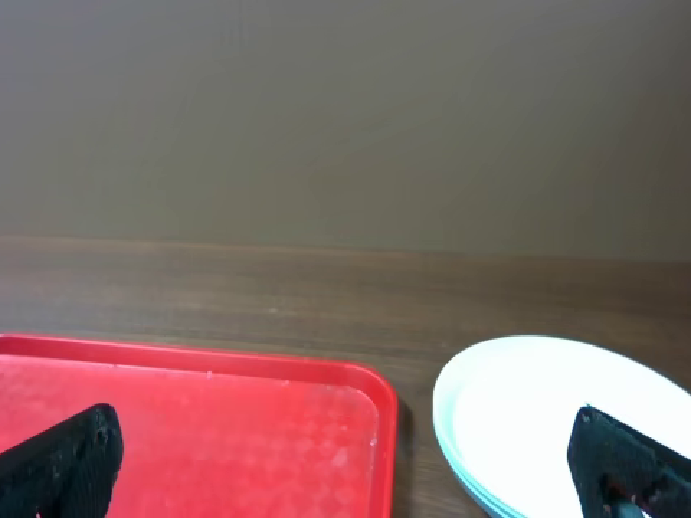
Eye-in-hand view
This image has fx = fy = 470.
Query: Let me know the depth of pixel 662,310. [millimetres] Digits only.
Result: 485
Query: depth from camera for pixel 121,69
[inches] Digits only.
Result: 22.6
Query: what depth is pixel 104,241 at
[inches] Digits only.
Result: 26.6
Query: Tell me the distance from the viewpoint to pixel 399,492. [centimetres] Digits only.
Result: 29.4
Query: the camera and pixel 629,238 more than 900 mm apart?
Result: No.
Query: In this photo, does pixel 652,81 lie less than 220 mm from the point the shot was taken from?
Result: No.
